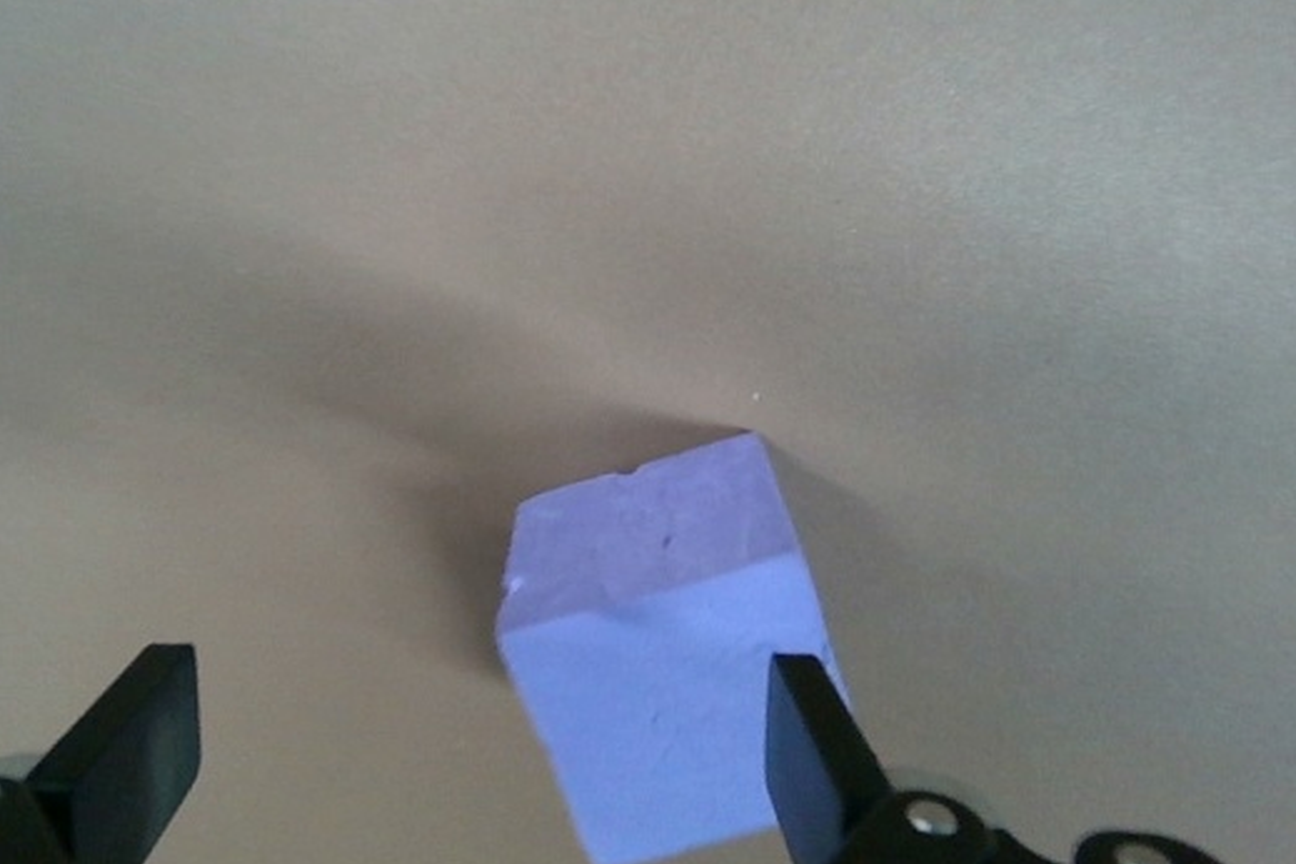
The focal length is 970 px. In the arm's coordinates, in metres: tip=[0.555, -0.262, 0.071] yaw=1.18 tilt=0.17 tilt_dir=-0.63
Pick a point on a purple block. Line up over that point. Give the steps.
Purple block: at (655, 580)
Going straight down, the gripper lands at: (495, 629)
Error right in the picture ≈ 0.030 m
Error up in the picture ≈ 0.011 m
Picture right, in the arm's axes = (cos(yaw), sin(yaw)) = (cos(1.18), sin(1.18)) = (0.381, 0.925)
Picture up, in the arm's axes = (-sin(yaw), cos(yaw)) = (-0.925, 0.381)
Move = error right × picture right + error up × picture up = 0.030 × (0.381, 0.925) + 0.011 × (-0.925, 0.381) = (0.001, 0.032) m
Target = tip + move = (0.555, -0.262) + (0.001, 0.032) = (0.556, -0.230) m
Distance to move = √(0.001² + 0.032²) = 0.032 m
Already lined up (within 0.02 m)? 0.032 ≥ 0.02, so no
